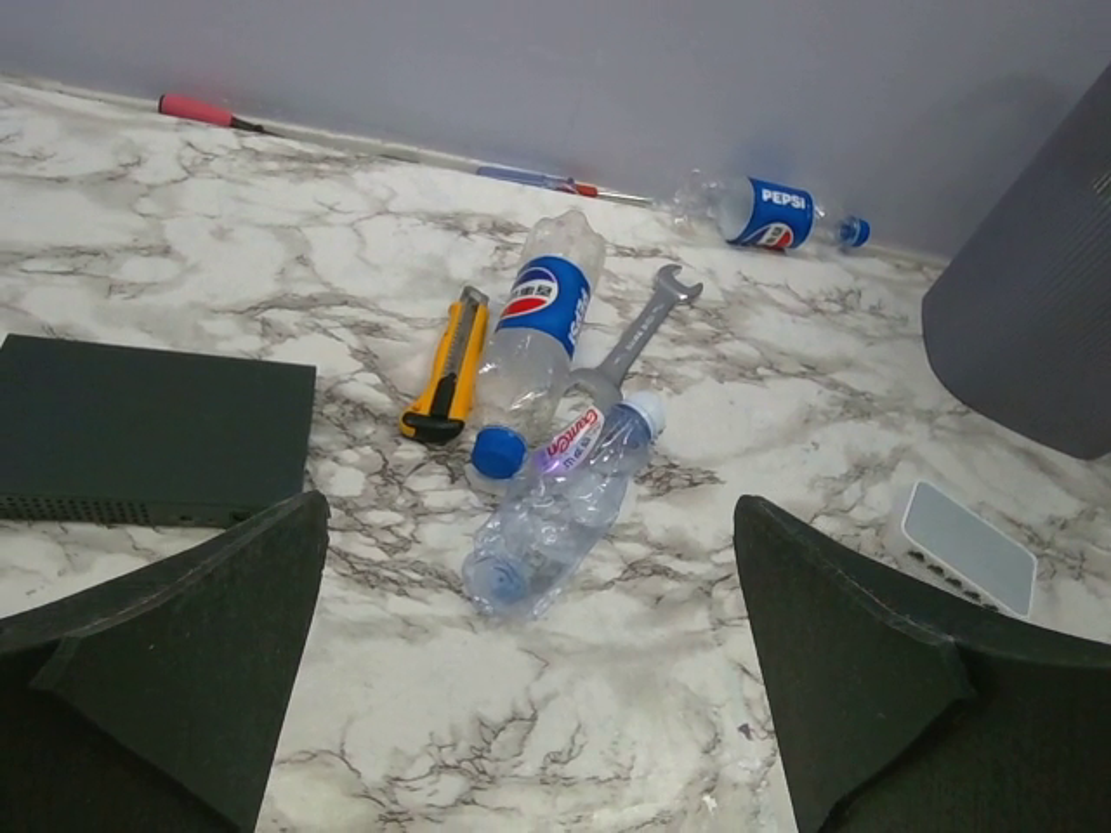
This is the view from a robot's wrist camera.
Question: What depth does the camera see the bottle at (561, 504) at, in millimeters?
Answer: 415 mm.

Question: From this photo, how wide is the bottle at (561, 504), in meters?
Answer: 0.06 m.

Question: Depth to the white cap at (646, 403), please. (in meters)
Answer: 0.45 m.

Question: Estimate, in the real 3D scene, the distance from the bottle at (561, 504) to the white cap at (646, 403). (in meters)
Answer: 0.09 m.

